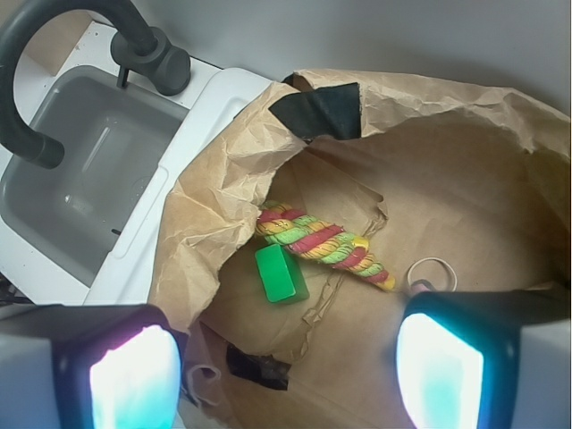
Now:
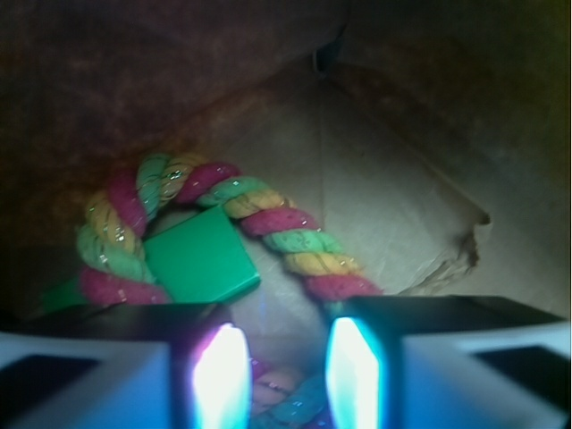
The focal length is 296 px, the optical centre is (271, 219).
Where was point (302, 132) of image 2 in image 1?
[285, 176]
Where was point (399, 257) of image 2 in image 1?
[349, 226]
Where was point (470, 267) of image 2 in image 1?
[385, 220]
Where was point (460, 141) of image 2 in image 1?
[366, 156]
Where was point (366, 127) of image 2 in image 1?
[316, 163]
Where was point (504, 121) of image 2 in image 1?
[382, 144]
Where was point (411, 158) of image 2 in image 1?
[343, 173]
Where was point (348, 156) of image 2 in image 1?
[311, 182]
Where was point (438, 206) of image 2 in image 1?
[362, 194]
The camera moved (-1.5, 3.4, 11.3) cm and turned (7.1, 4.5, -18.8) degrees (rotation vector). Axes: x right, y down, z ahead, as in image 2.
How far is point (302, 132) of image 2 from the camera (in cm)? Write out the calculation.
In image 1: (285, 176)
Lens distortion: small
Corrected for the turn = (285, 176) rotated by (-7.1, -4.5, 18.8) degrees = (269, 215)
Parallax in y = 215 - 132 = 83 px
Pixels from centre = 215 - 219 = -4 px
Depth = (focal length * move down - pixels from centre * move ahead) / parallax = (296 * 3.4 - (-4) * 11.3) / 83 = (1006.4 - (-45.2)) / 83 = 1051.6 / 83 = 12.7 cm
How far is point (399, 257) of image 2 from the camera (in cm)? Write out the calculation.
In image 1: (349, 226)
Lens distortion: small
Corrected for the turn = (349, 226) rotated by (-7.1, -4.5, 18.8) degrees = (314, 283)
Parallax in x = 314 - 399 = -85 px
Pixels from centre = 314 - 271 = 43 px
Depth = (focal length * move right - pixels from centre * move ahead) / parallax = (296 * (-1.5) - 43 * 11.3) / (-85) = (-444 - 485.9) / (-85) = -929.9 / (-85) = 10.9 cm
